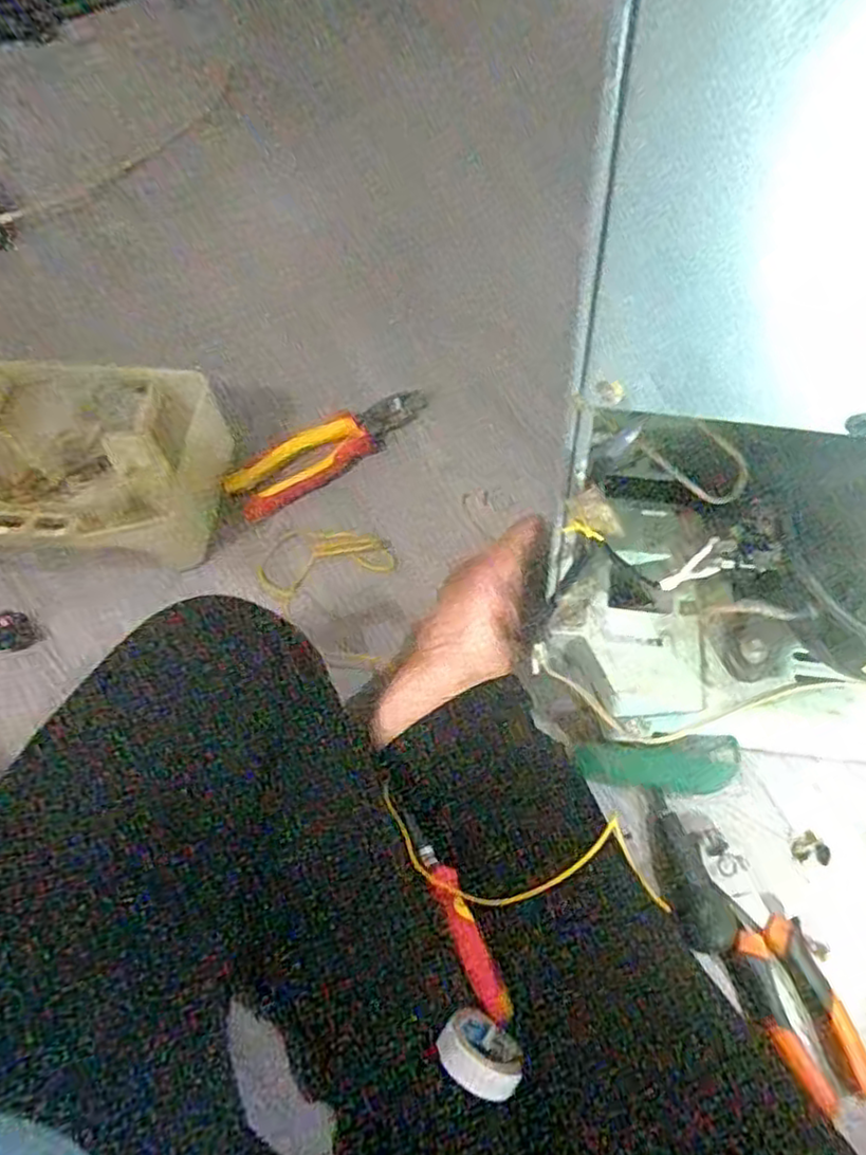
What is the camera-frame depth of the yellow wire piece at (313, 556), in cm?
65.8
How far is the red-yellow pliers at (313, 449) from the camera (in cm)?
70.0
